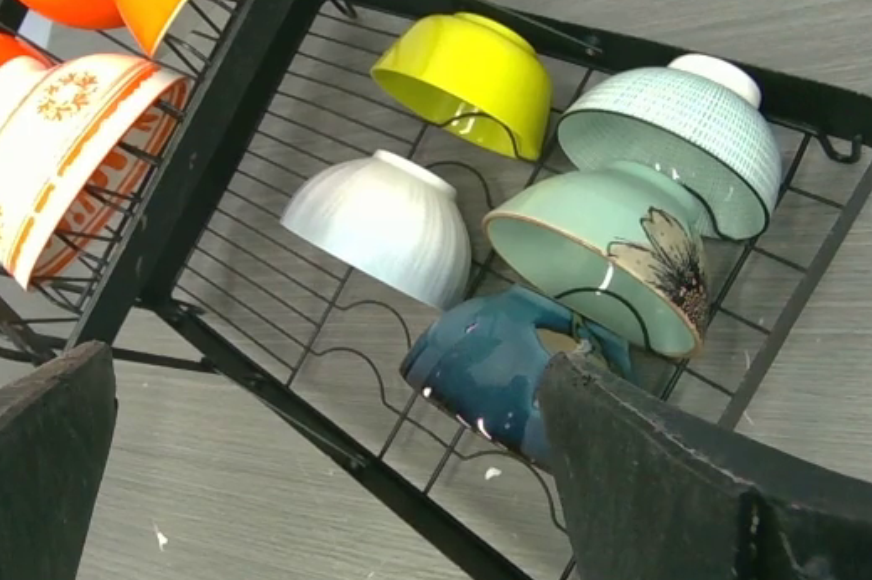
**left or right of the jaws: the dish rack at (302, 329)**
left

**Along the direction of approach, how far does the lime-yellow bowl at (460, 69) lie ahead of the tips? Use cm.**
25.1 cm

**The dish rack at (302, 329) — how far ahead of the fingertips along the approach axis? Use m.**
0.236 m

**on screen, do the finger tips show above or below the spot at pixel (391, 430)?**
above

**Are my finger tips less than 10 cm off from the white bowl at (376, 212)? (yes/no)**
no

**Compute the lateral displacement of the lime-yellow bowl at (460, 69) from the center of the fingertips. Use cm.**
6.8 cm right

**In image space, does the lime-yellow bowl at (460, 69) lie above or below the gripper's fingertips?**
above

